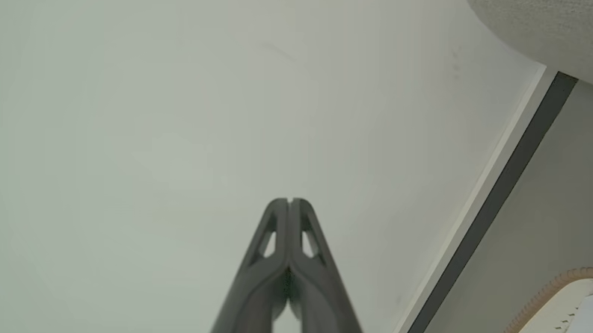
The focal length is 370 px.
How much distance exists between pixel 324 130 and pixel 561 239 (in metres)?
0.41

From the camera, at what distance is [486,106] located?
1.953ft

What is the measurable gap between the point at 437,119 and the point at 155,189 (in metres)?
0.49

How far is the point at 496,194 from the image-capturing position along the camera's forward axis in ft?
2.17

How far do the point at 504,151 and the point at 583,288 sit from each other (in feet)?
0.96

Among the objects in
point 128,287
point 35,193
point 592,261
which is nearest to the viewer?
point 592,261

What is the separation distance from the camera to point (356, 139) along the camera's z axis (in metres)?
0.60

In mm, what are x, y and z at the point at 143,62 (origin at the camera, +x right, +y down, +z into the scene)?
(-221, -148, 519)

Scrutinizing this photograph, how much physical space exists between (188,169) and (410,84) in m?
0.38

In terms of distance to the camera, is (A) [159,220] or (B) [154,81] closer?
(B) [154,81]

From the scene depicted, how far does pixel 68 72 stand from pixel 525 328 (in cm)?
69.6

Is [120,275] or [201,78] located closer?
[201,78]

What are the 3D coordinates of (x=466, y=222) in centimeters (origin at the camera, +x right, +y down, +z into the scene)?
(31.7, 10.6, 68.2)

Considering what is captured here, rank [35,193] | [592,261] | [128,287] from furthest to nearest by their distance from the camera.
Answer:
1. [128,287]
2. [35,193]
3. [592,261]

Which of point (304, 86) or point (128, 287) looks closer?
point (304, 86)

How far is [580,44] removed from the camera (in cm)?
25.0

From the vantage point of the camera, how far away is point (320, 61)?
1.776 ft

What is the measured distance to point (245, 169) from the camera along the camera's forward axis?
0.61 metres

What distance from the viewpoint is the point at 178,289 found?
0.71 metres

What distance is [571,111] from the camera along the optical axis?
0.59 meters

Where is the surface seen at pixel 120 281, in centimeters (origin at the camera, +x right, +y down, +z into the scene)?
(-35.1, 22.7, 69.2)

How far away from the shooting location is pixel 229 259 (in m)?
0.69

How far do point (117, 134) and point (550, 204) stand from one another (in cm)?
70.7
